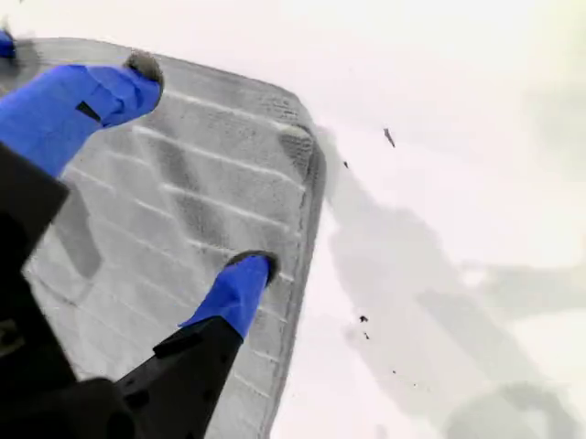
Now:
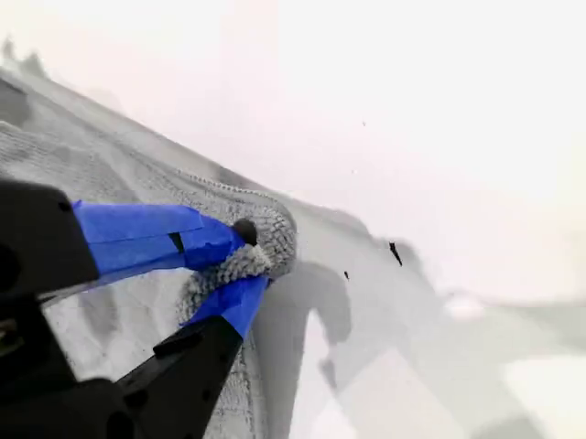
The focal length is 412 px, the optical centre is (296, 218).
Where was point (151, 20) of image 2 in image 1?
out of view
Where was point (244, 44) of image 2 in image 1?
out of view
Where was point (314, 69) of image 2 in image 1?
out of view
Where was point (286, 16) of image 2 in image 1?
out of view
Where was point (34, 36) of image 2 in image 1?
out of view
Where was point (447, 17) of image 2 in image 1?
out of view
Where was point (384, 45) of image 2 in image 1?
out of view
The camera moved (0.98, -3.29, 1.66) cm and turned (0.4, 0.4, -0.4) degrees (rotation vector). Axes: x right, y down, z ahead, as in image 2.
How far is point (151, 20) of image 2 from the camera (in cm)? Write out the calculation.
In image 1: out of view, so can't triangulate
Depth by eye ≈ 18.1 cm
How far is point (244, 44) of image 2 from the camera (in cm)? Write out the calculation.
In image 1: out of view, so can't triangulate
Depth by eye ≈ 15.8 cm
